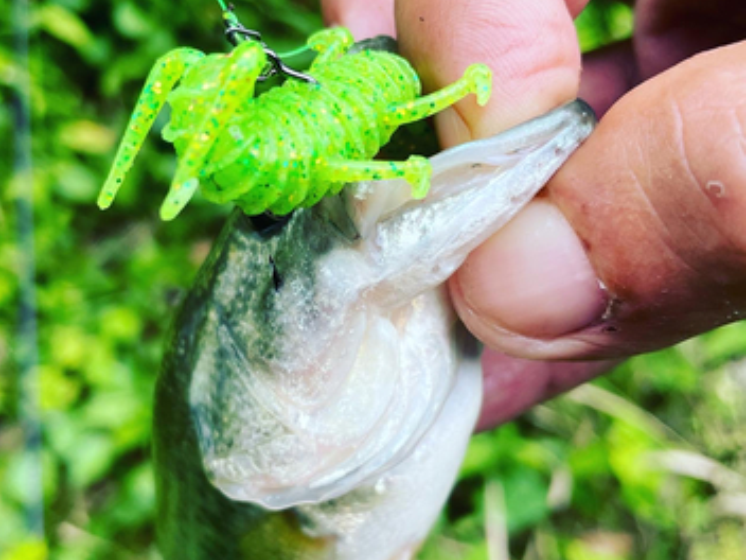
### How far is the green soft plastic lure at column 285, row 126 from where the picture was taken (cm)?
The green soft plastic lure at column 285, row 126 sits about 10.2cm away.

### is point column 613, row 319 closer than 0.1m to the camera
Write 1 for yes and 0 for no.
0

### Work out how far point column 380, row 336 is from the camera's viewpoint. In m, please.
About 0.129m from the camera.

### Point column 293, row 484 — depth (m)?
Its depth is about 0.138m.

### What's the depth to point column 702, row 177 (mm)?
113mm.

